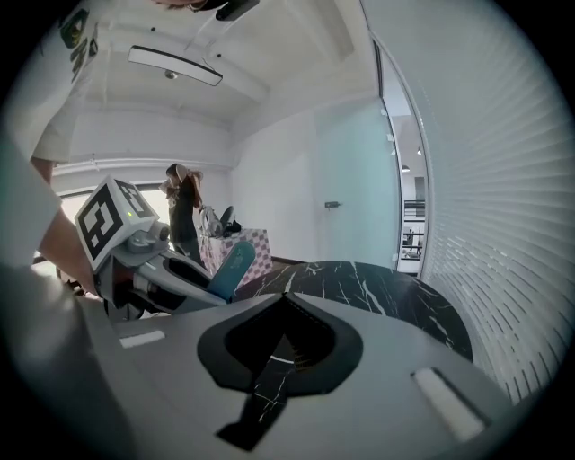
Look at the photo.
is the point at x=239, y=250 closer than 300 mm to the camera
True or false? true
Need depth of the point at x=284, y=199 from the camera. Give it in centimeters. The depth is 217.9 cm.
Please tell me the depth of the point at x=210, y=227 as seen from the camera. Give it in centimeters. About 157.6 cm.
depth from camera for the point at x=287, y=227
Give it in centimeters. Looks like 223.2 cm.
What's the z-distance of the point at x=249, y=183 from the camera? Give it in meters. The camera is 2.604 m from the point at x=249, y=183.
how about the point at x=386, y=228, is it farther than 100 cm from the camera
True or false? true
